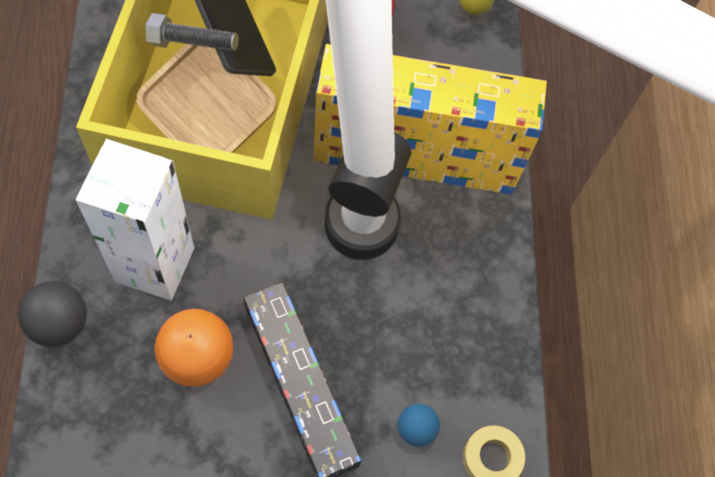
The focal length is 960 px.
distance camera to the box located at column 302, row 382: 960 mm.
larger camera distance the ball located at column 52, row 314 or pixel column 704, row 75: The ball located at column 52, row 314.
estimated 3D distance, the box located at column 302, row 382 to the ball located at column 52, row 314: 255 mm.
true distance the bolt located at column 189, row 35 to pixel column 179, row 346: 333 mm.
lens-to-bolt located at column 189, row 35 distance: 1020 mm.
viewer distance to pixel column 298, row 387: 958 mm.
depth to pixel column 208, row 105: 1077 mm.
